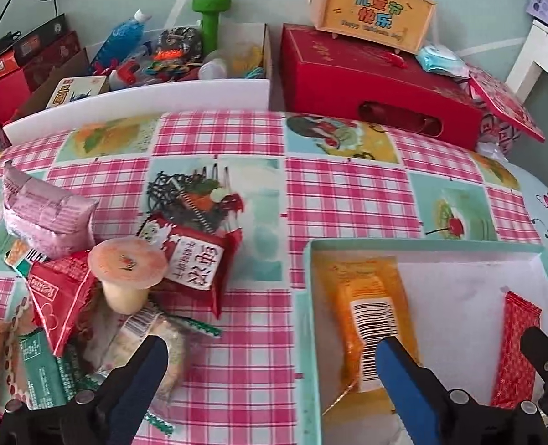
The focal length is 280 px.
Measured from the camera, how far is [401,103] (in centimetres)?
36.0

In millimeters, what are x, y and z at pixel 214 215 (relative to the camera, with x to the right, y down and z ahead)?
(-48, -6, 222)

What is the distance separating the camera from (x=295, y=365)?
0.537 ft

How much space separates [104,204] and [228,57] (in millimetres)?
300

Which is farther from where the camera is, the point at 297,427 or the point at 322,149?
the point at 322,149

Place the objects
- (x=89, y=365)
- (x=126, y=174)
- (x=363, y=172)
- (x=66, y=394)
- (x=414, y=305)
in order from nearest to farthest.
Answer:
(x=66, y=394) → (x=89, y=365) → (x=414, y=305) → (x=126, y=174) → (x=363, y=172)

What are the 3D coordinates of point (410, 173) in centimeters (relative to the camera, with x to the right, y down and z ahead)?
(14.0, -5.4, 26.4)

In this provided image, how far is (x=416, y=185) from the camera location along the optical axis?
258 millimetres

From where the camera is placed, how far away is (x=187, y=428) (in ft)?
0.432

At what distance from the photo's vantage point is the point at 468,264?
214 millimetres

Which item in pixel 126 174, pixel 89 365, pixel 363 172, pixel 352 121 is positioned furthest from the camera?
pixel 352 121

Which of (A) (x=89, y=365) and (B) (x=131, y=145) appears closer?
(A) (x=89, y=365)

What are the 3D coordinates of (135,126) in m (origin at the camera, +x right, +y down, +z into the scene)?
(-0.147, -0.109, 0.264)

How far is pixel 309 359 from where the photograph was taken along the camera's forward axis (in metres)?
0.167

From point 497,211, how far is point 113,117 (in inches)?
18.95

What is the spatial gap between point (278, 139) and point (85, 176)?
193 millimetres

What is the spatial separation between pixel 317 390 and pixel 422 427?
79mm

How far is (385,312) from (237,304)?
9.9 cm

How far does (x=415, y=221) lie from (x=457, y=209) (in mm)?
66

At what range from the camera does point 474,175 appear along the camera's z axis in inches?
11.00

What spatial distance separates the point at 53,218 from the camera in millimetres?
139

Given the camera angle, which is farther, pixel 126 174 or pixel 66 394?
pixel 126 174

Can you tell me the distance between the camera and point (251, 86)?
0.296m
